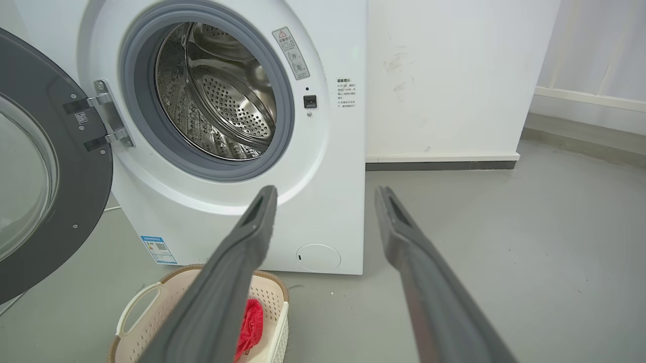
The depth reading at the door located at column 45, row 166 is 406 mm.
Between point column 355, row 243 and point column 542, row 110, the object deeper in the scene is point column 542, row 110.
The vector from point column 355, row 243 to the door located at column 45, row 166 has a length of 611 mm.
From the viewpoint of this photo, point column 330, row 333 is 571 mm away.
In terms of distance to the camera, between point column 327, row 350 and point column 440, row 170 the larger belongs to point column 440, row 170.
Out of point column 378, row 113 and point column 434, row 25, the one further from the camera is point column 378, row 113.
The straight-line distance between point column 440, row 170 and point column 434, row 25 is 583 mm.
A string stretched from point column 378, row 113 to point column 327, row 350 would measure 836 mm.
